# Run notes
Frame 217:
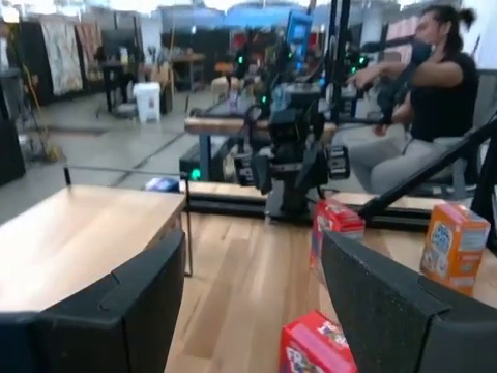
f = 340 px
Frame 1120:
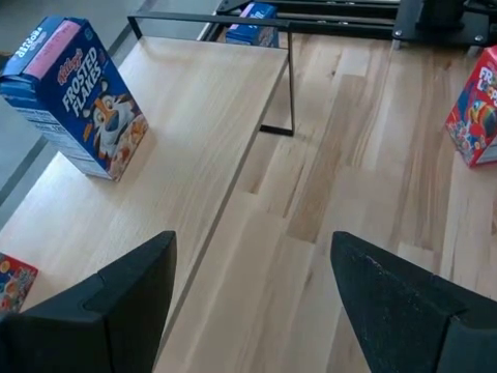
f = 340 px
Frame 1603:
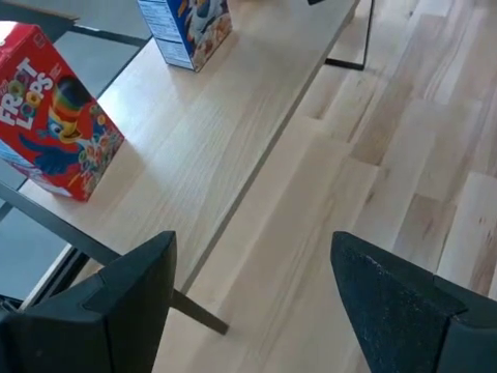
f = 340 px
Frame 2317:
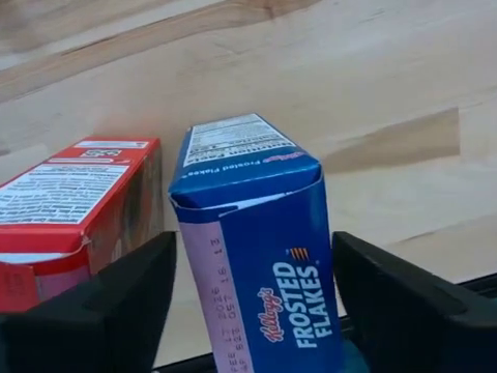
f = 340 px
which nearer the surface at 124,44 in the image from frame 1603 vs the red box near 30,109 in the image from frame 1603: the red box near 30,109 in the image from frame 1603
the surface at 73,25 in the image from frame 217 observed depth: 416 cm
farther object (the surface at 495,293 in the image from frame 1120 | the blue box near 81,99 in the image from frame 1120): the surface at 495,293 in the image from frame 1120
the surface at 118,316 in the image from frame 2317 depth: 6 cm
